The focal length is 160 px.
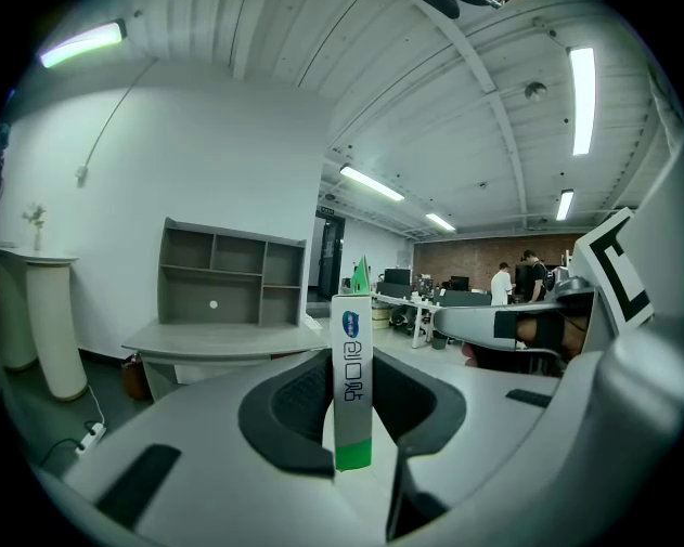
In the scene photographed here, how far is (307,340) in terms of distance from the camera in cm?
88.5

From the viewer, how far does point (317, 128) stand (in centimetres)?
118.4

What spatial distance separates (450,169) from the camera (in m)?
2.041

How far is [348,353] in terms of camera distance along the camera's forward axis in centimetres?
9.6

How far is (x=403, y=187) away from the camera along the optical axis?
2.862 meters

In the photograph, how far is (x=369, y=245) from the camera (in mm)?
4823

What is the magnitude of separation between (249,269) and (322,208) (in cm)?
284.4

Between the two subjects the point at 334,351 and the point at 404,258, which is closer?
the point at 334,351

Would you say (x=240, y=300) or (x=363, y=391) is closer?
(x=363, y=391)

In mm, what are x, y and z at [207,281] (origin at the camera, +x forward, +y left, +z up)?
(869, 847, -49)

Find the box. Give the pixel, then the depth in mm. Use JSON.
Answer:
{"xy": [352, 377], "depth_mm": 94}

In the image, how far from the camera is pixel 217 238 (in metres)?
0.842

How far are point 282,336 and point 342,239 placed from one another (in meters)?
3.727

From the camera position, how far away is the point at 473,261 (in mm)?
4083

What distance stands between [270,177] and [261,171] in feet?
0.242

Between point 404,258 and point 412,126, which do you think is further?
point 404,258

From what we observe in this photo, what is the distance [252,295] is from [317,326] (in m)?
0.817

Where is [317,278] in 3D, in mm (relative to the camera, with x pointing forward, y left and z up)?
(4741, 726, -158)
